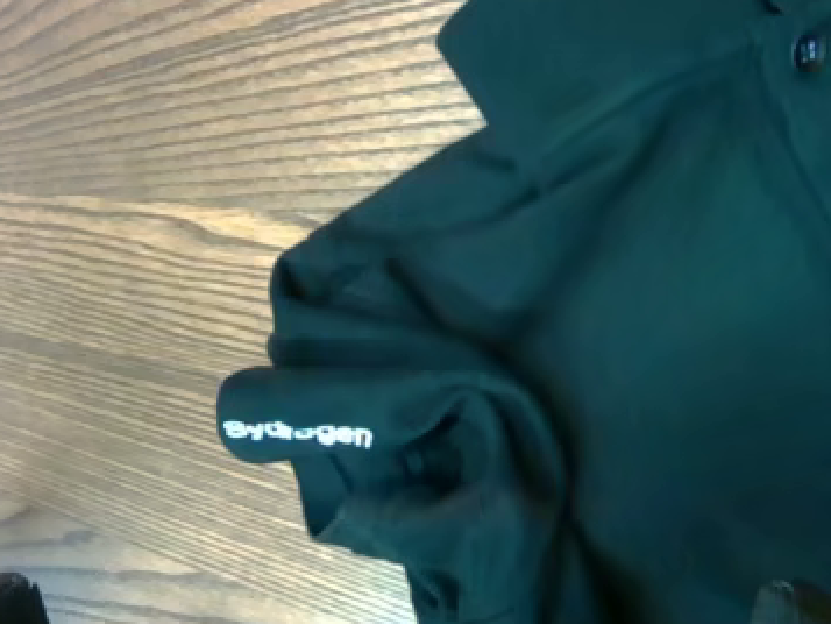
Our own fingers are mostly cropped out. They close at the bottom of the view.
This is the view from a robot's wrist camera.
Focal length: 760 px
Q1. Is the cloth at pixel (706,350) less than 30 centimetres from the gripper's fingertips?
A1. Yes

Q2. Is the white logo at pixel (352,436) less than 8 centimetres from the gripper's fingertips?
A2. No

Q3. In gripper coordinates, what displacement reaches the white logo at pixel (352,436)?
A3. 1.5 centimetres left, 6.0 centimetres down, 14.0 centimetres forward

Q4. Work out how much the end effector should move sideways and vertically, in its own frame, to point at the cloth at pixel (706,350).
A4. 9.6 centimetres right, 3.0 centimetres down

